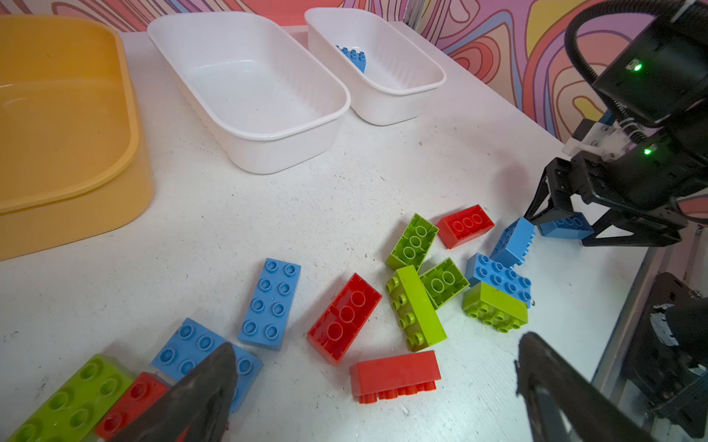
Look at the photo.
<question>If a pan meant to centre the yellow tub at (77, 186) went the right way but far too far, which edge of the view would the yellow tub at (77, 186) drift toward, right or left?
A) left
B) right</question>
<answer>B</answer>
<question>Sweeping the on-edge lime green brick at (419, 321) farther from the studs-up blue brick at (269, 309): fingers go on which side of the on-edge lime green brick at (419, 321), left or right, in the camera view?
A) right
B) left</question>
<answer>B</answer>
